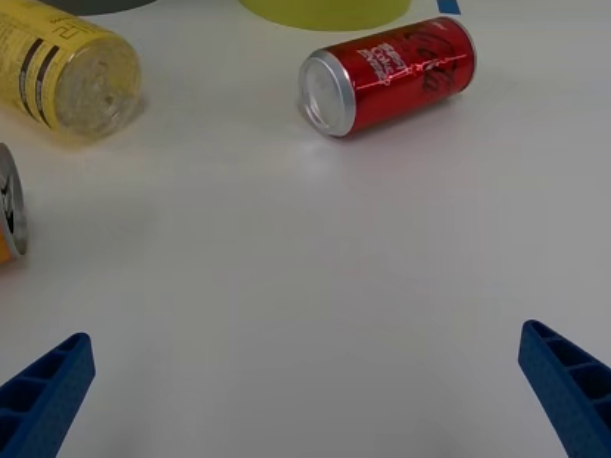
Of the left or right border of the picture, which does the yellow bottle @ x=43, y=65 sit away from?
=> right
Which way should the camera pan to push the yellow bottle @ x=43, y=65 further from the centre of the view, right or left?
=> right
